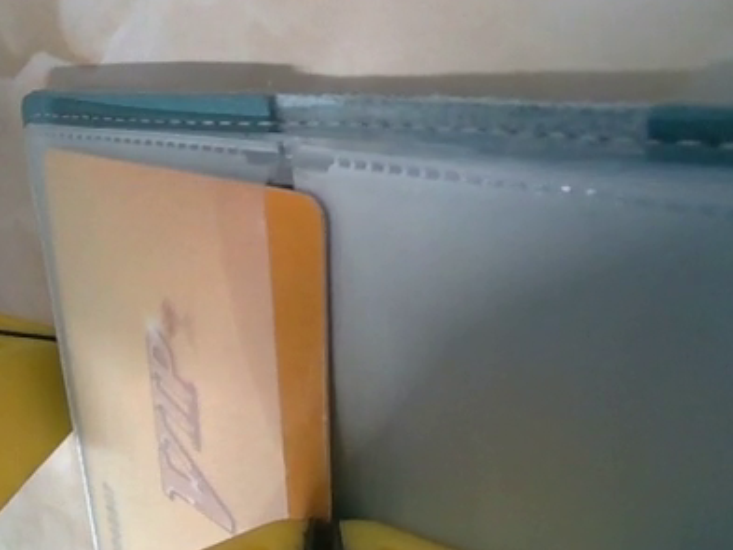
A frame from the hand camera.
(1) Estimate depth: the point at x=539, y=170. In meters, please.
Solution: Somewhere near 0.068 meters.
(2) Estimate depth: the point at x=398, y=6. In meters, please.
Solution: Somewhere near 0.076 meters.
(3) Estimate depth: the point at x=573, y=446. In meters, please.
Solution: Somewhere near 0.072 meters.
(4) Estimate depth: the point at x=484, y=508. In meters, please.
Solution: Somewhere near 0.080 meters.
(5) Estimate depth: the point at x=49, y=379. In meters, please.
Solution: Somewhere near 0.126 meters.
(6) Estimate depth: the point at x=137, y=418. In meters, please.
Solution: Somewhere near 0.111 meters.
